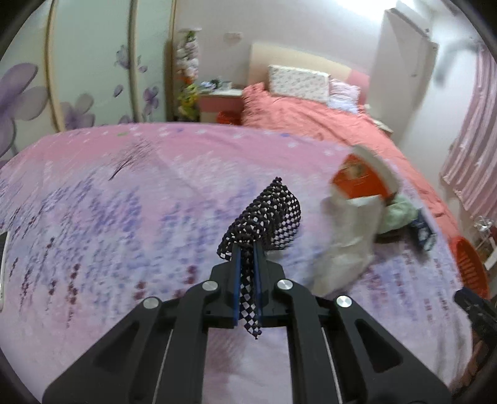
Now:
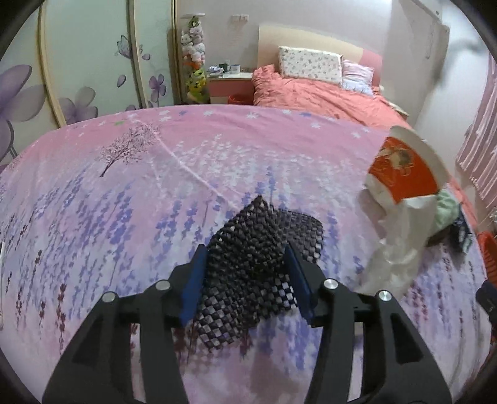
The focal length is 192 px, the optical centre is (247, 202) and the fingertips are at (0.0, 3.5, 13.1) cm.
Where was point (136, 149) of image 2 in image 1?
[141, 159]
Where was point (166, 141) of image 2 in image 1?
[166, 154]
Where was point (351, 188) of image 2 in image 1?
[317, 195]
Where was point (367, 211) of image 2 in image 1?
[329, 214]
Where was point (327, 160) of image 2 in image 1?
[298, 174]
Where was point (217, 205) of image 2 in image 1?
[209, 205]
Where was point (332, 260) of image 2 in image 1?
[296, 248]
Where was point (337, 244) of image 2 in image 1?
[300, 237]
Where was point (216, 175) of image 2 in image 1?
[207, 184]
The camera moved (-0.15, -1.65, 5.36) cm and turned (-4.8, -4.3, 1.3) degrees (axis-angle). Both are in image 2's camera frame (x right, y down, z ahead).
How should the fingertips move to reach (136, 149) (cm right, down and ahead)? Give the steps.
In image 1: (141, 159)
Lens distortion: large, but it has little effect on this depth
Corrected for the turn = (141, 159) rotated by (4.8, 4.3, -1.3) degrees = (156, 146)
Parallax in x = 156 − 136 = 20 px
Pixels from centre = 156 − 247 = -91 px
Depth = (focal length × move right − pixels from centre × move ahead) / parallax = (192 × (-0.15) − (-91) × 5.36) / 20 = (-28.8 − (-487.76)) / 20 = 458.96 / 20 = 22.9 cm
Right of the camera ≈ -15.6 cm
Down from the camera ≈ -7.4 cm
Offset = (right, down, depth) − fingertips = (-15.6, -7.4, 22.9) − (0.0, 3.5, 13.1) = (-15.6, -10.9, 9.8) cm
Would closing now pinch that exact spot? no
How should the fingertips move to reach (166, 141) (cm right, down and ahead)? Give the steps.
In image 1: (166, 154)
Lens distortion: large, but it has little effect on this depth
Corrected for the turn = (166, 154) rotated by (4.8, 4.3, -1.3) degrees = (180, 140)
Parallax in x = 180 − 166 = 14 px
Pixels from centre = 180 − 247 = -67 px
Depth = (focal length × move right − pixels from centre × move ahead) / parallax = (192 × (-0.15) − (-67) × 5.36) / 14 = (-28.8 − (-359.12)) / 14 = 330.32 / 14 = 23.6 cm
Right of the camera ≈ -11.2 cm
Down from the camera ≈ -8.4 cm
Offset = (right, down, depth) − fingertips = (-11.2, -8.4, 23.6) − (0.0, 3.5, 13.1) = (-11.2, -11.9, 10.5) cm
Would closing now pinch that exact spot? no
